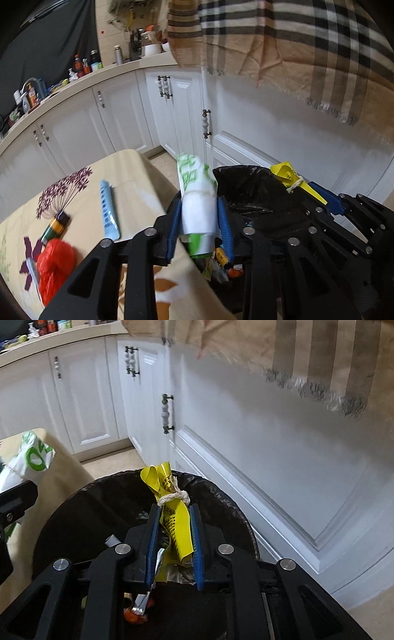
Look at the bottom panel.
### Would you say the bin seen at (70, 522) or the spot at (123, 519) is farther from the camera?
The spot at (123, 519)

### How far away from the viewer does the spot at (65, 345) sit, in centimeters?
64.2 cm

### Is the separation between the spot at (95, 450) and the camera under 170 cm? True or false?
True

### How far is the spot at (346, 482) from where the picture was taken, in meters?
0.196 m

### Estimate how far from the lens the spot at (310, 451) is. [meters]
0.230 m

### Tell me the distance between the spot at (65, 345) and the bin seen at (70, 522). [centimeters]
90.3 cm

